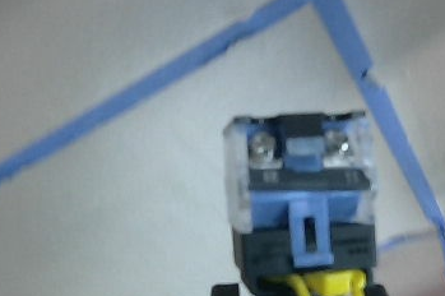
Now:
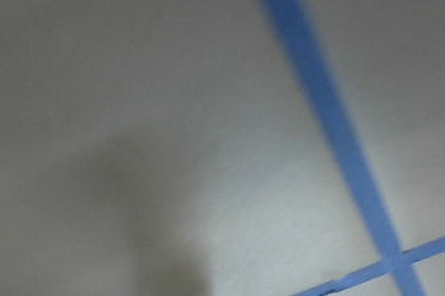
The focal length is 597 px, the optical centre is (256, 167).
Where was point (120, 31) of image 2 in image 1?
out of view
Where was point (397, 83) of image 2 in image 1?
out of view
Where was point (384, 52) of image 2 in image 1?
out of view
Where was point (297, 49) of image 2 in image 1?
out of view
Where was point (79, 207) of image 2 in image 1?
out of view
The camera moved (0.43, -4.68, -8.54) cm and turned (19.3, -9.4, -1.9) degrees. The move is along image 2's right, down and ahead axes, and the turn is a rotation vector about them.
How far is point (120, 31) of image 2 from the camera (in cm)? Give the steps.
Same point in image 1: out of view, so can't triangulate
Estimated depth ≈ 18.9 cm
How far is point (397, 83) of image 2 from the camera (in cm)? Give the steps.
Same point in image 1: out of view, so can't triangulate
Estimated depth ≈ 21.8 cm
